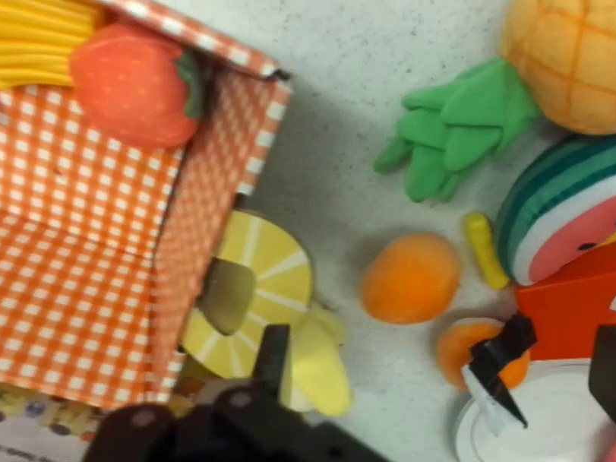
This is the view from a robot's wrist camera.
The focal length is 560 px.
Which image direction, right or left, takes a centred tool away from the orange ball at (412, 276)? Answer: Left
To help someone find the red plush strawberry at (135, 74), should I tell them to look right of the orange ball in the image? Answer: No
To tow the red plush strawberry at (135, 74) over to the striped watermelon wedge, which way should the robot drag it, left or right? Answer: Right
